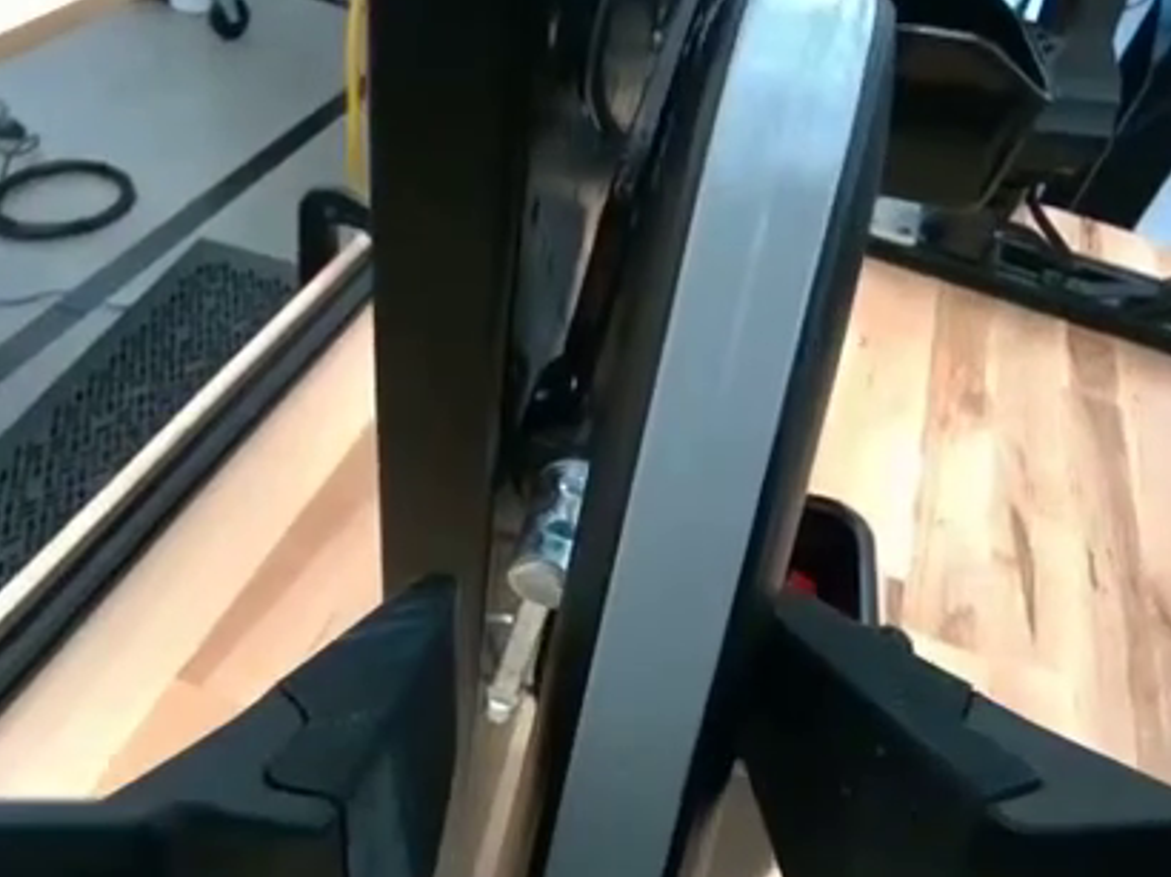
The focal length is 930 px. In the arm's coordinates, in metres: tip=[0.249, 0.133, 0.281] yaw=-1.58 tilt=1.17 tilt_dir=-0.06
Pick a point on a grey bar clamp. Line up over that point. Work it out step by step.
Grey bar clamp: pixel (706, 421)
Where the gripper would land: (612, 616)
Error right in the image ≈ 0.000 m
Error up in the image ≈ -0.009 m, after correcting for the viewing angle (in raw pixels, the point is above the landing spot)
Image right, in the arm's axes = (cos(yaw), sin(yaw)) = (cos(-1.58), sin(-1.58)) = (-0.009, -1.000)
Image up, in the arm's axes = (-sin(yaw), cos(yaw)) = (1.000, -0.009)
Move = error right × image right + error up × image up = 0.000 × (-0.009, -1.000) + (-0.009) × (1.000, -0.009) = (-0.009, 0.000) m
New position = tip + move = (0.249, 0.133) + (-0.009, 0.000) = (0.240, 0.133) m
Distance to move = √((-0.009)² + 0.000²) = 0.009 m
Lined up already (within 0.02 m)? 0.009 < 0.02, so yes
